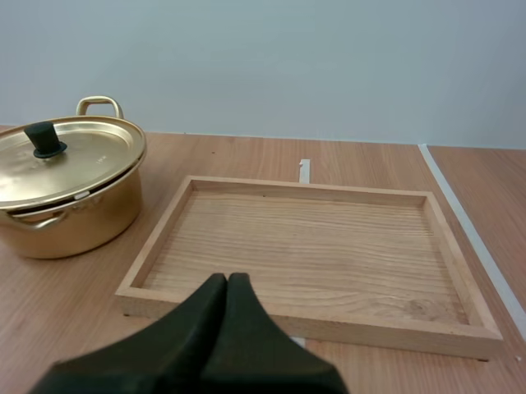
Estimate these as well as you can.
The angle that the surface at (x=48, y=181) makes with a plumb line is 86 deg.
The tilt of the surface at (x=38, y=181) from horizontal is 4 deg.
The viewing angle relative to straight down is 53 deg.
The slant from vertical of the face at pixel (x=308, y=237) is 90 deg.
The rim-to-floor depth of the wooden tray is 1.6 cm.
